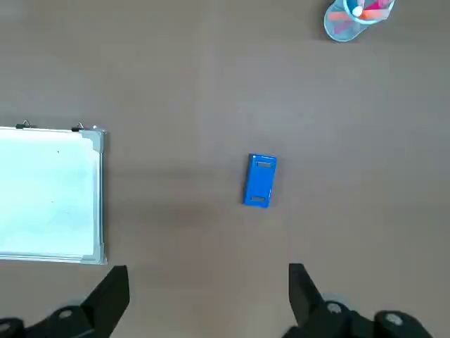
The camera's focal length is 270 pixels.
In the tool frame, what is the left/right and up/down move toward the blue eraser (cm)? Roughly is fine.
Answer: right: 8 cm and up: 2 cm
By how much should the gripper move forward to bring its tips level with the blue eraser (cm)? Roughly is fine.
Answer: 41 cm
